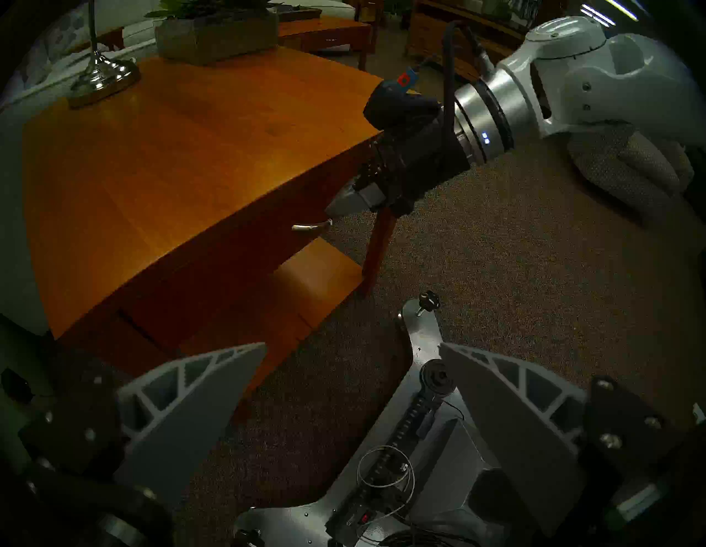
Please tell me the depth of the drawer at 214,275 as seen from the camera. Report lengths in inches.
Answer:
9.6 inches
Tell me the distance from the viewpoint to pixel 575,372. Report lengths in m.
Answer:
0.833 meters
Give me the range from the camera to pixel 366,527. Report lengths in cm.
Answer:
44.5 centimeters
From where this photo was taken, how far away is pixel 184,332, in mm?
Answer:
252 millimeters
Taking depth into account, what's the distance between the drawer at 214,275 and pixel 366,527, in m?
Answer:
0.553 meters
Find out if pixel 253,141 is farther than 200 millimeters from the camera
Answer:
Yep
